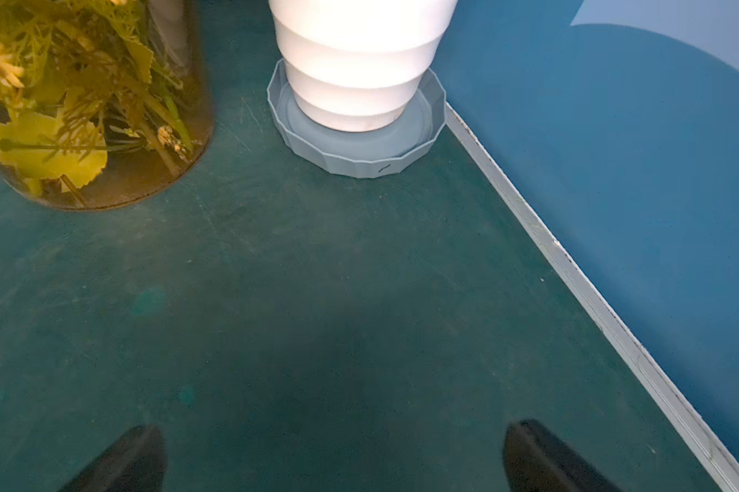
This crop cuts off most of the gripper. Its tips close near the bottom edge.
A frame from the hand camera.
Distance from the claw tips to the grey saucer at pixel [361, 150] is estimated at 22.0 cm.
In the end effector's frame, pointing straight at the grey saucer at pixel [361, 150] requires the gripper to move up.
